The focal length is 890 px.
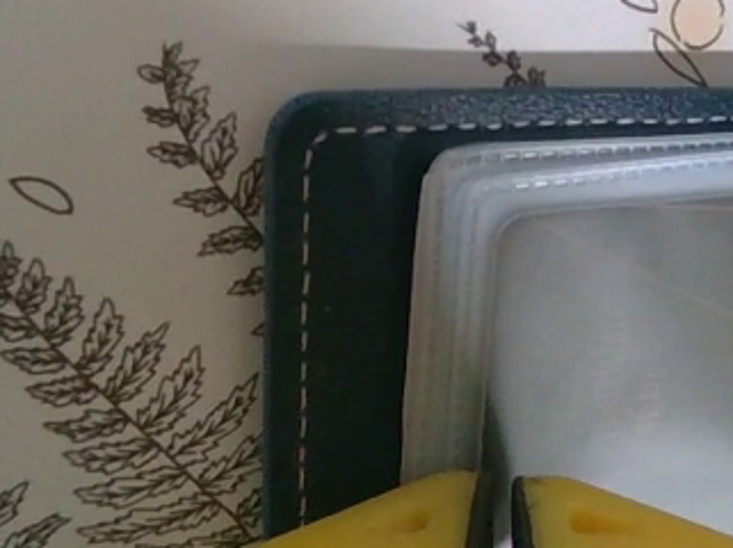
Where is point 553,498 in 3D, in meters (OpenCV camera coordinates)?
(0.017, 0.021, 0.083)

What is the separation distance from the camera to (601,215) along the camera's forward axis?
0.088 metres

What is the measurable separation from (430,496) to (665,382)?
1.25 inches

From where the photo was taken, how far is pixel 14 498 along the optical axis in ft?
0.286

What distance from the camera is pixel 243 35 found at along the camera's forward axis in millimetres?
78

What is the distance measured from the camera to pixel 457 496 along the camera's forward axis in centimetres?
8.4

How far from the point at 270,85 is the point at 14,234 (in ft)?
0.080

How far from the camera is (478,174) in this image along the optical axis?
0.267ft

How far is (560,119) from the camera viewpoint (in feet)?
0.281

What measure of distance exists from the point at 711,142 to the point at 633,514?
39 millimetres

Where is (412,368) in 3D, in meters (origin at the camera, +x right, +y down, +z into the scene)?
(0.005, 0.009, 0.089)

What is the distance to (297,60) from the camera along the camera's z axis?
0.262 feet

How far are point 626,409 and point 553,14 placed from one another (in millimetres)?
44

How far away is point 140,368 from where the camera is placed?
86mm

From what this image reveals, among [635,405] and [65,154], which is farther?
[635,405]

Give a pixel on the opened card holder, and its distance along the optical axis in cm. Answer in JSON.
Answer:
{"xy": [350, 323], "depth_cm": 8.6}

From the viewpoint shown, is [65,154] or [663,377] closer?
[65,154]
